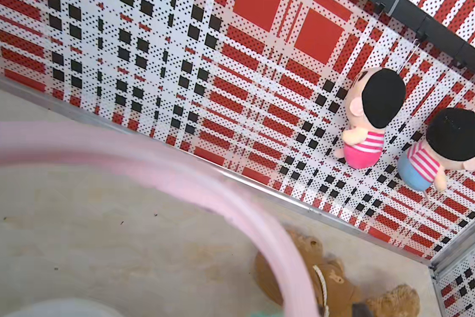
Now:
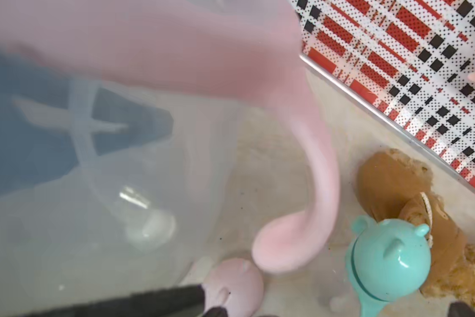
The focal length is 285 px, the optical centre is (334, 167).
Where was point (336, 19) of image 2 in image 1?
[215, 120]
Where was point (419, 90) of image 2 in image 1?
[305, 165]
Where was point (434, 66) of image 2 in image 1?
[311, 145]
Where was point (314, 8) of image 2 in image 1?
[191, 113]
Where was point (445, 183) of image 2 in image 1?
[344, 242]
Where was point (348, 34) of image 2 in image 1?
[229, 130]
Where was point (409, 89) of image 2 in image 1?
[296, 166]
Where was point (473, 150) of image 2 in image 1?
[364, 205]
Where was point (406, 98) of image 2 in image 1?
[296, 174]
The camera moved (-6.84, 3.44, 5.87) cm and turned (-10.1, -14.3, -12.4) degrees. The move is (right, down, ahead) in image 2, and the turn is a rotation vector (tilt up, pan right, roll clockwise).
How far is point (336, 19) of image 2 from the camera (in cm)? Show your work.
Match in image 1: (215, 120)
Lens distortion: small, but non-square pixels can throw off triangulation
Estimated depth ≈ 57.1 cm
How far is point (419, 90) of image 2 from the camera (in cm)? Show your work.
Match in image 1: (305, 165)
Lens distortion: small
Without the rotation = (305, 165) rotated by (10.1, 14.3, 12.4) degrees = (383, 116)
Shift in x = 383 − 419 = -36 px
Pixels from centre = 383 − 334 = 49 px
Depth = (focal length × move right − pixels from centre × move ahead) ÷ shift = (285 × (-6.84) − 49 × 5.87) ÷ (-36) = (-1949.4 − 287.63) ÷ (-36) = -2237.03 ÷ (-36) = 62.1 cm
